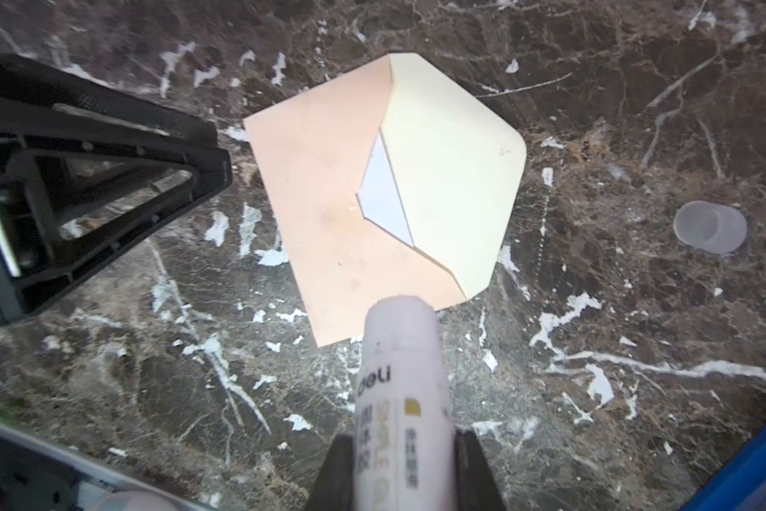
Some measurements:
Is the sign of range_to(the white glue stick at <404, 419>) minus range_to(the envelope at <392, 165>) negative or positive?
negative
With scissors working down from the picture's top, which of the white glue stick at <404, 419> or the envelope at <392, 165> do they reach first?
the envelope
